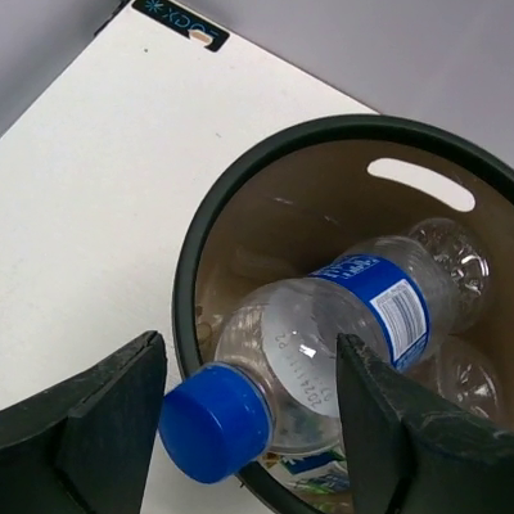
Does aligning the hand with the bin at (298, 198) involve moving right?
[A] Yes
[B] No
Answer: A
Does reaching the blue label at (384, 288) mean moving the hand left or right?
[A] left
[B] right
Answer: B
